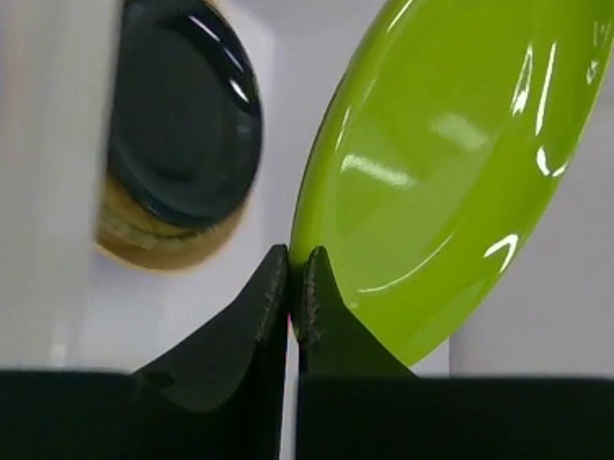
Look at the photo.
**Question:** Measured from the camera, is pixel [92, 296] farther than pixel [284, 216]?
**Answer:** no

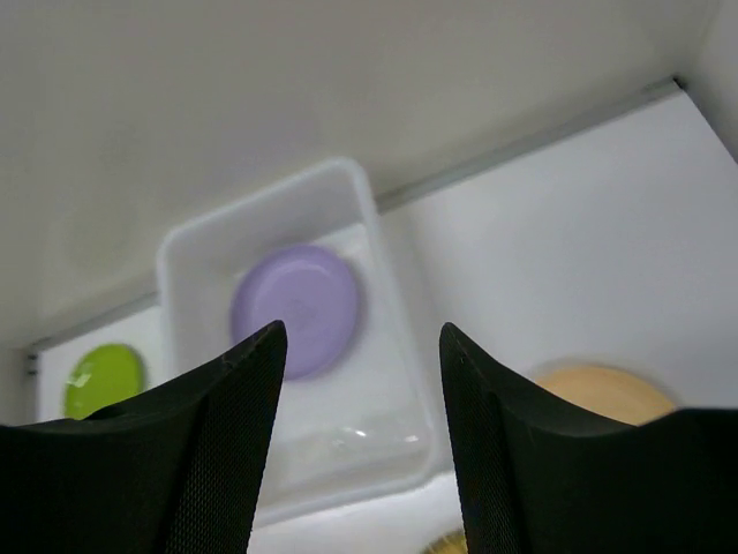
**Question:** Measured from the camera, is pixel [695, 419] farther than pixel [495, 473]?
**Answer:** no

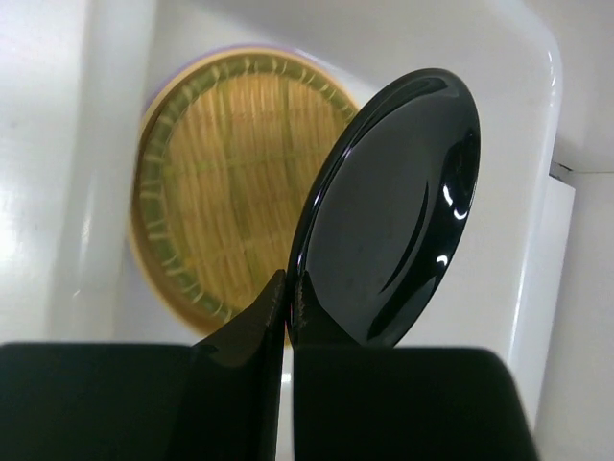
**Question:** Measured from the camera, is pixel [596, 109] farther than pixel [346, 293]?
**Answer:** yes

